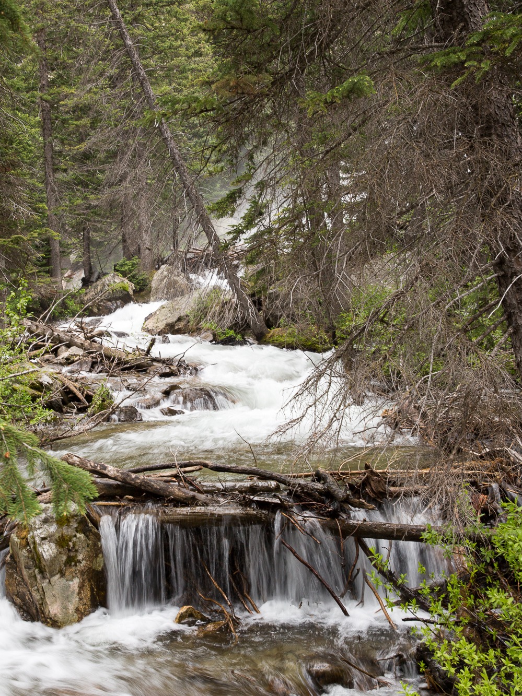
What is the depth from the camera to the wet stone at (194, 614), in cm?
528.5
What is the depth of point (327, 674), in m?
4.445
